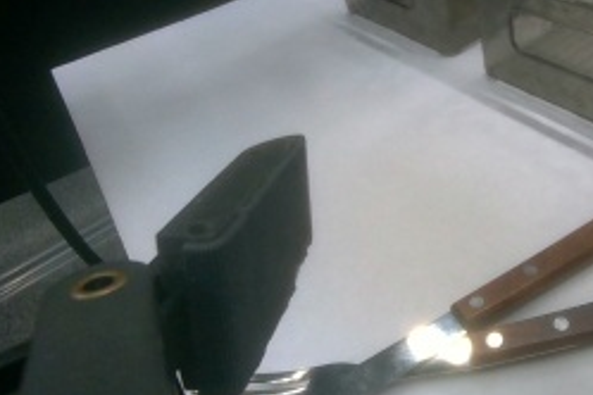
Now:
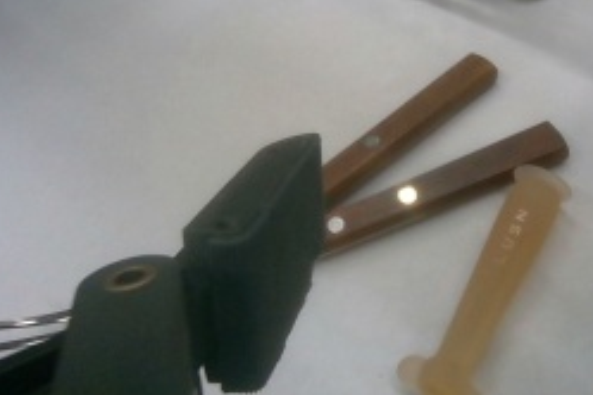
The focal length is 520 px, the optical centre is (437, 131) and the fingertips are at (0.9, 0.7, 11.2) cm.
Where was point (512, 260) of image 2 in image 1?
out of view
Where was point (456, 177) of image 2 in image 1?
out of view
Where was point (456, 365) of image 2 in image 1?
out of view
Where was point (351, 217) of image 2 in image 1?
[509, 335]
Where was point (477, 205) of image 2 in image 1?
out of view
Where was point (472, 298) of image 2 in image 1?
out of view
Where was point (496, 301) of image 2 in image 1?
out of view
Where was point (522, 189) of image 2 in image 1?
out of view
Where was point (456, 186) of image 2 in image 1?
out of view
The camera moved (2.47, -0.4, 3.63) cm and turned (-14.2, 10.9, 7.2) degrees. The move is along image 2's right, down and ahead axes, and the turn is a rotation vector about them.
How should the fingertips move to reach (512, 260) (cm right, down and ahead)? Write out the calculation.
Same point in image 1: out of view, so can't triangulate
Depth ≈ 15.9 cm
Right of the camera = (x − centre x) × depth / focal length = (512 − 437) × 15.9 / 520 = 2.3 cm
Down from the camera = (y − centre y) × depth / focal length = (260 − 131) × 15.9 / 520 = 3.9 cm
From the fingertips = (right, down, depth) − fingertips = (2.3, 3.9, 15.9) − (0.9, 0.7, 11.2) = (1.4, 3.2, 4.7) cm
Is that point where the fingertips would close? no
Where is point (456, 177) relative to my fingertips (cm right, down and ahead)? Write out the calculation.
Same point in image 1: out of view, so can't triangulate
Depth ≈ 18.7 cm
Right of the camera = (x − centre x) × depth / focal length = (456 − 437) × 18.7 / 520 = 0.7 cm
Down from the camera = (y − centre y) × depth / focal length = (177 − 131) × 18.7 / 520 = 1.7 cm
From the fingertips = (right, down, depth) − fingertips = (0.7, 1.7, 18.7) − (0.9, 0.7, 11.2) = (-0.2, 1.0, 7.5) cm
Is that point where the fingertips would close? no
